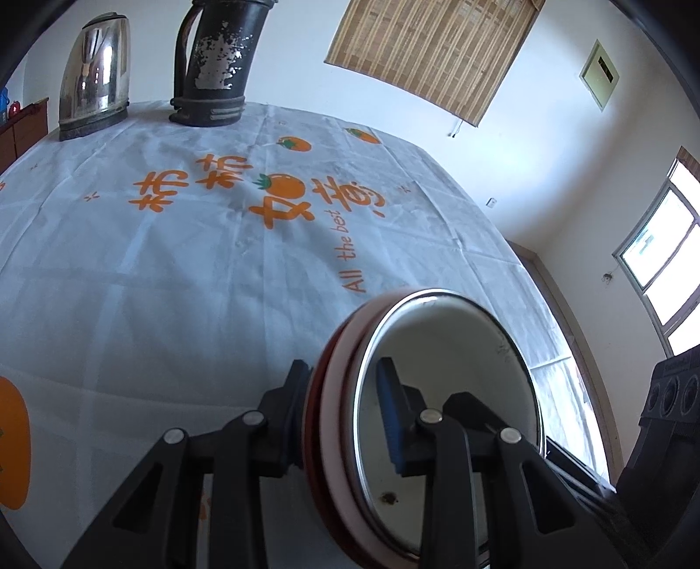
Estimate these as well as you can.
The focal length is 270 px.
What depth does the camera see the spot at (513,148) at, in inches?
Roughly 64.6 inches from the viewpoint.

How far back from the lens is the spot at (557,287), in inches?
93.3 inches, roughly.

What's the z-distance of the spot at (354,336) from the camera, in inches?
3.5 inches, roughly.

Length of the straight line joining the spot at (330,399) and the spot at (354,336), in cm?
My estimate is 2.5 centimeters.

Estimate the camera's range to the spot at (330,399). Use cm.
Looks like 7.1 centimeters.

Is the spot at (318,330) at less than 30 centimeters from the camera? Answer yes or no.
yes

